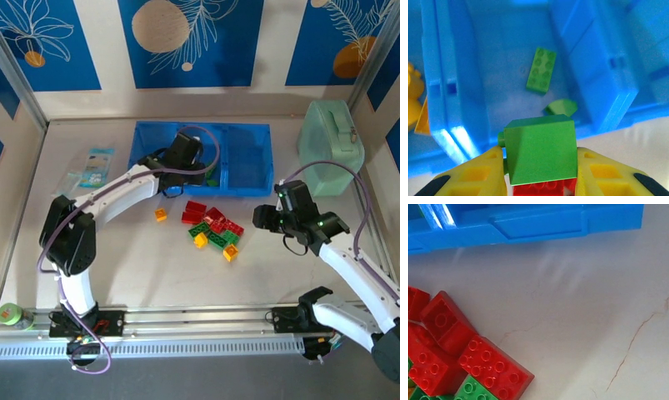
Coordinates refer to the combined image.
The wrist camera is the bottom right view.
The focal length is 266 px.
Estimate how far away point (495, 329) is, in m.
0.254
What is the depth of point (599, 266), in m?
0.228
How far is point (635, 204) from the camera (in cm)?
17.1
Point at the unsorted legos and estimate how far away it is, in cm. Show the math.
Location: (445, 362)
Edge pixels: (410, 378), (440, 347)
Size in the image = √((440 - 410)² + (378 - 347)²) = 43 px
True size ≈ 3.7 cm
Distance from the camera = focal length × true size / size in the image = 266 × 3.7 / 43 = 22.9 cm
